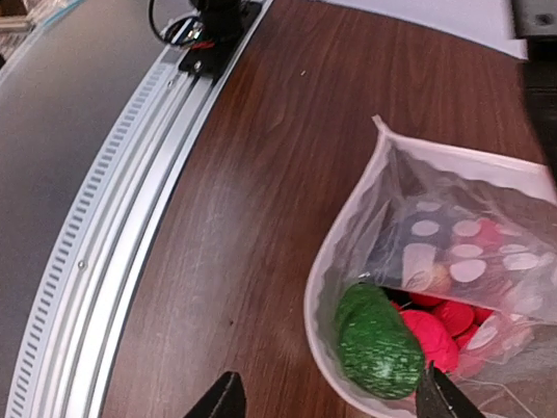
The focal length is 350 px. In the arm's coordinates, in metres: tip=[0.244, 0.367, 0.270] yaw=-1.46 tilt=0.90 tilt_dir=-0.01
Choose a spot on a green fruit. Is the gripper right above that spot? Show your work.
Green fruit: at (381, 357)
Where the gripper would land: (295, 374)
Error right in the picture ≈ 0.026 m
Error up in the picture ≈ 0.010 m
Picture right, in the arm's axes = (cos(yaw), sin(yaw)) = (cos(-1.46), sin(-1.46)) = (0.111, -0.994)
Picture up, in the arm's axes = (-sin(yaw), cos(yaw)) = (0.994, 0.111)
Move = error right · picture right + error up · picture up = 0.026 · (0.111, -0.994) + 0.010 · (0.994, 0.111) = (0.013, -0.025) m
Target = tip + move = (0.244, 0.367) + (0.013, -0.025) = (0.257, 0.342) m
Length of the move = √(0.013² + (-0.025)²) = 0.028 m
Lined up (within 0.02 m)? 0.028 ≥ 0.02, so no
